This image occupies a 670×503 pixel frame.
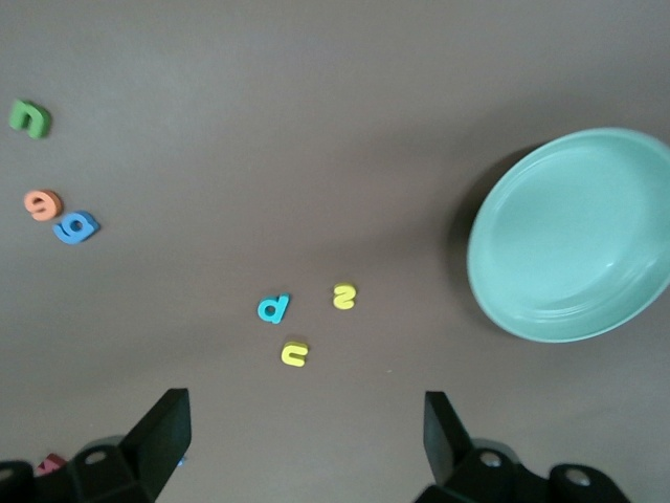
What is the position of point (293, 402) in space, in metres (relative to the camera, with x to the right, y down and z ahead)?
(-0.048, 0.162, 0.439)

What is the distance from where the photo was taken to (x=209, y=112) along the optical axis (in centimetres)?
33.3

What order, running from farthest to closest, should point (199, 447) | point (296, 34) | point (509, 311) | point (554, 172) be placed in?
point (199, 447) > point (509, 311) > point (554, 172) > point (296, 34)

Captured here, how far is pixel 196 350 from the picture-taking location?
41.3cm

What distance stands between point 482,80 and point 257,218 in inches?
8.79

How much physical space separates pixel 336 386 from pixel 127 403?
227 mm

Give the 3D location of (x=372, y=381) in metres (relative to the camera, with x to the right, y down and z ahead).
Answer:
(0.037, 0.137, 0.431)

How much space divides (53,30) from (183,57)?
0.324 ft

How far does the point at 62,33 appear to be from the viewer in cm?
31.1

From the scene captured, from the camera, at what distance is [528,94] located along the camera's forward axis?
334mm

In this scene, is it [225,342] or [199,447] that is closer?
[225,342]

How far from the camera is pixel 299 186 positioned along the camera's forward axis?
0.36m

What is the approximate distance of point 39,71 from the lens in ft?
1.05

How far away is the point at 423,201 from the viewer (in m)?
0.36

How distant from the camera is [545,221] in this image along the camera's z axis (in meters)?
0.37

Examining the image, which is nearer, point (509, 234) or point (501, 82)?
point (501, 82)

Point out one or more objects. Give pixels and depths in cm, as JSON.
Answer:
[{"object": "green plate", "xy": [572, 236], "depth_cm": 37.4}]

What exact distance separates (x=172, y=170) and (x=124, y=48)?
3.87 inches
